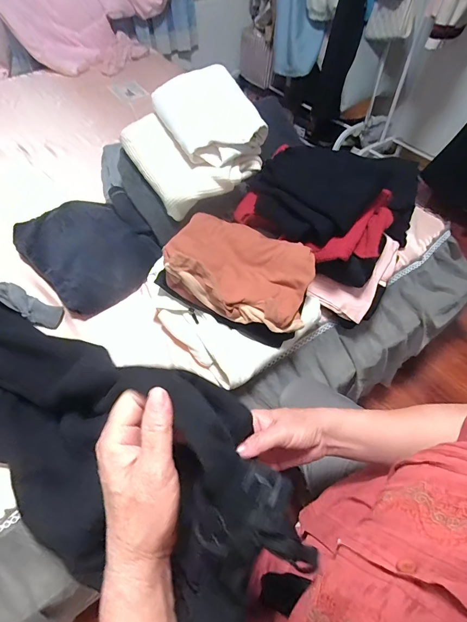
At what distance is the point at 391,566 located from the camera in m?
0.24

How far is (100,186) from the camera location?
1.08 m

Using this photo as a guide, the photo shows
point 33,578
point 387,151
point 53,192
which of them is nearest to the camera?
point 33,578

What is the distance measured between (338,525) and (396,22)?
2101 millimetres

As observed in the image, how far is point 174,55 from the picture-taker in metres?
2.16

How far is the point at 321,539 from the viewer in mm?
355

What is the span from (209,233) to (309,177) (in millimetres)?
250

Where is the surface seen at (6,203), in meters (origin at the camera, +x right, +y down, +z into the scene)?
(-0.665, -0.315, 1.056)

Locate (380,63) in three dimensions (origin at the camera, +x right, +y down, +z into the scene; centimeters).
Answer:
(68.8, -115.4, 167.9)

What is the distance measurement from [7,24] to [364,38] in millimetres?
1629

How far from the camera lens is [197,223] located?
0.73 meters

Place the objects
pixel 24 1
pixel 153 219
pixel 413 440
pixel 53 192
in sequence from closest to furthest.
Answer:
pixel 413 440 < pixel 153 219 < pixel 53 192 < pixel 24 1

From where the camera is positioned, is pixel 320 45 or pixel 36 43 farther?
pixel 320 45

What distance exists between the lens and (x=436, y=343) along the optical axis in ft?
4.26

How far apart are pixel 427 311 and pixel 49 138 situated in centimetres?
134.8

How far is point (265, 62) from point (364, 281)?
193.4 cm

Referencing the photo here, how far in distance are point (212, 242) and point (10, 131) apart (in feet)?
3.44

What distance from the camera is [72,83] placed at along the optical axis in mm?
1568

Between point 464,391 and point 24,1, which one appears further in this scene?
point 24,1

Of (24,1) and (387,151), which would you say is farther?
(387,151)

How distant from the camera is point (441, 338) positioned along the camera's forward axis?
1.31 m

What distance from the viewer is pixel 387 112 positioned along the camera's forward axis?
6.709 feet

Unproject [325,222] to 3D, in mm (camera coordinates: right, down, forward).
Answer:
(180, -173, 703)
